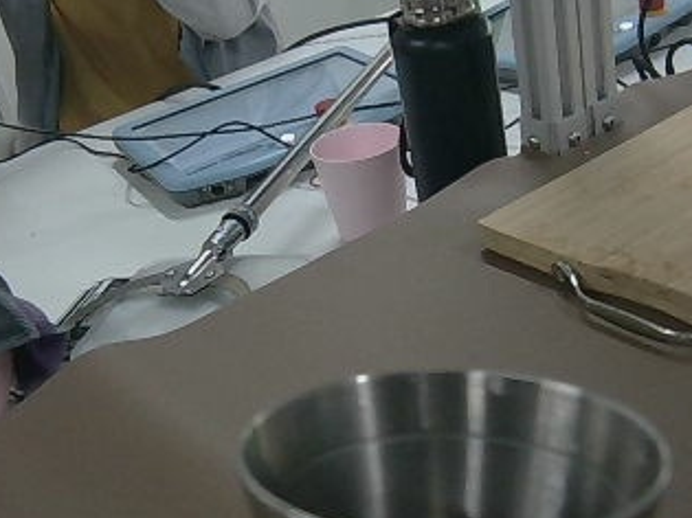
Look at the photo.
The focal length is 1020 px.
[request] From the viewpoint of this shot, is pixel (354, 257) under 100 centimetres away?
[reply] yes
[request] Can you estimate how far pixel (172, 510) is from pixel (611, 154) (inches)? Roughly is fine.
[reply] 13 inches
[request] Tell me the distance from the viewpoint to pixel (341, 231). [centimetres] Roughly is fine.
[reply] 82 centimetres
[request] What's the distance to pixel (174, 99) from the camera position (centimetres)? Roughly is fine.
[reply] 121 centimetres
